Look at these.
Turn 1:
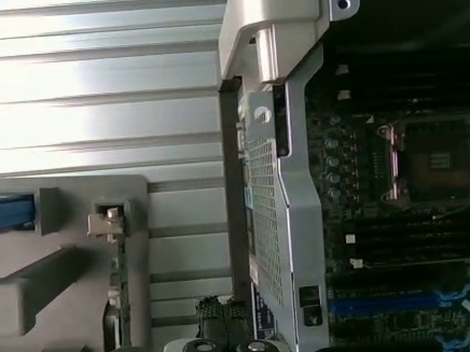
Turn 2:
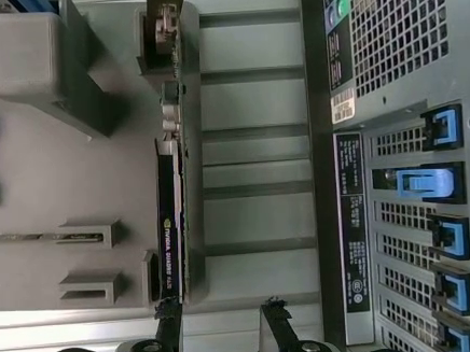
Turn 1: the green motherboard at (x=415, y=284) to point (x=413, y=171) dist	9.6 centimetres
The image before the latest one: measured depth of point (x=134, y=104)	36.6 centimetres
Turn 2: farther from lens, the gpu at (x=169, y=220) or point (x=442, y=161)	The gpu at (x=169, y=220)
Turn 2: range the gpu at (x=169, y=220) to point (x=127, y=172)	8.5 centimetres
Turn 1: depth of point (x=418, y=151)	36.7 centimetres
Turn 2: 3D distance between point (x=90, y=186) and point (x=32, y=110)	6.5 centimetres
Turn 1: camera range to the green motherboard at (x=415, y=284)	36.8 centimetres
